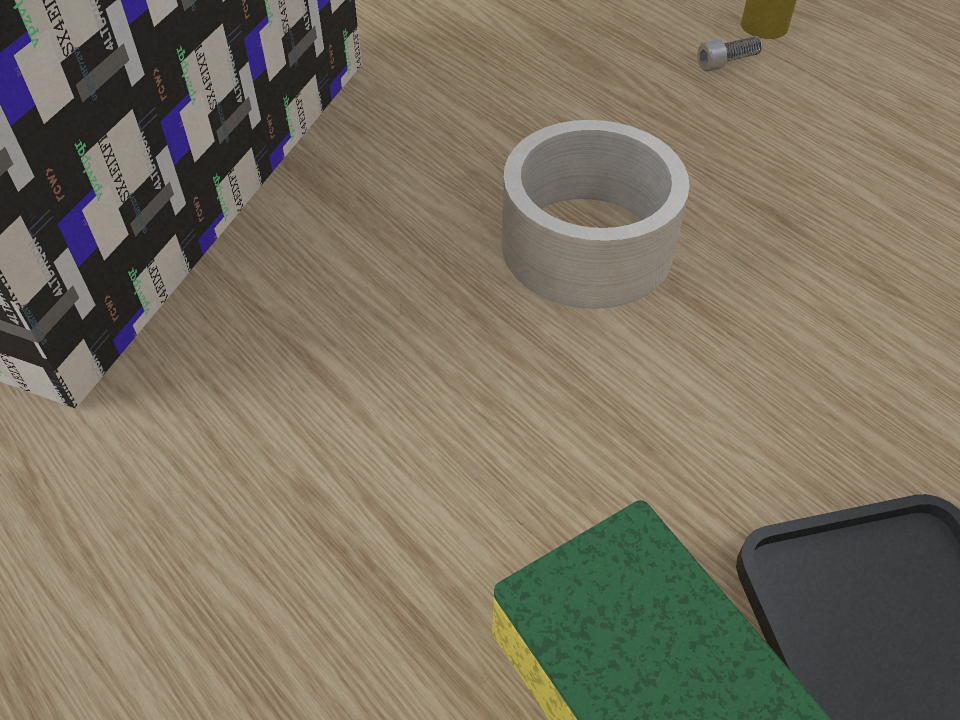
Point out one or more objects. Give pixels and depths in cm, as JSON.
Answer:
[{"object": "bolt", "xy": [726, 52], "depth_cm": 59.1}]

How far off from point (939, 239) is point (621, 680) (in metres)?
0.33

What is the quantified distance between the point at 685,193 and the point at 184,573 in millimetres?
291

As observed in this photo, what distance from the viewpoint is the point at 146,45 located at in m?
0.40

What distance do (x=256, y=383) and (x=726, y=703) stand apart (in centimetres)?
25.4

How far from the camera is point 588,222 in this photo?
1.678ft

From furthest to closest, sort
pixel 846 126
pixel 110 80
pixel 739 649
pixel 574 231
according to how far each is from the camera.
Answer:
pixel 846 126
pixel 574 231
pixel 110 80
pixel 739 649

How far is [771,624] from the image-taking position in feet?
1.16

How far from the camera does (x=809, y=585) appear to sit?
14.62 inches

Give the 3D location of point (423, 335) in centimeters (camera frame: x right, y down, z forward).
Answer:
(-2.8, -1.2, 45.9)

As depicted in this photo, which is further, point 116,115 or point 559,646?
point 116,115

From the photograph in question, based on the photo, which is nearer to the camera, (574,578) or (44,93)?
(574,578)

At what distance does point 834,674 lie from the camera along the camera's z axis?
0.35 meters

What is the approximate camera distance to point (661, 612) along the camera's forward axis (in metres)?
0.32

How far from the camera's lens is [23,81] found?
34.3cm

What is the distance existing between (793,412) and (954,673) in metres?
0.13

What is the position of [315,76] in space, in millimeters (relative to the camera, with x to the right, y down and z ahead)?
(-99, -170, 552)

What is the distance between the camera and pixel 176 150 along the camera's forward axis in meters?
0.44
